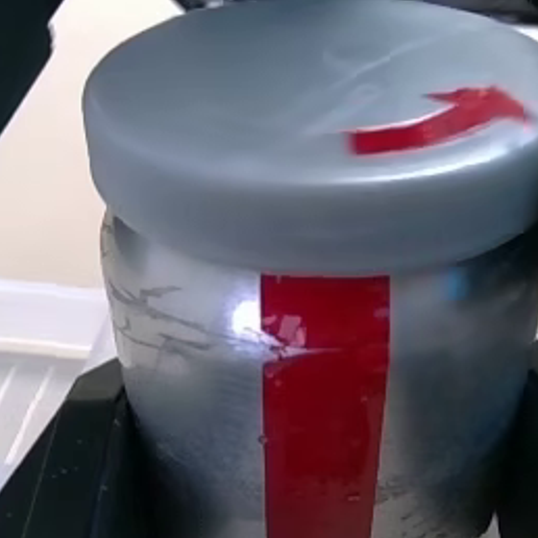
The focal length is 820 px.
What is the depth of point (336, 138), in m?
0.075
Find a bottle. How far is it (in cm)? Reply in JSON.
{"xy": [320, 438], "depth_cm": 8.7}
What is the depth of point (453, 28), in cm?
9.4
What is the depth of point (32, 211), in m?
0.362
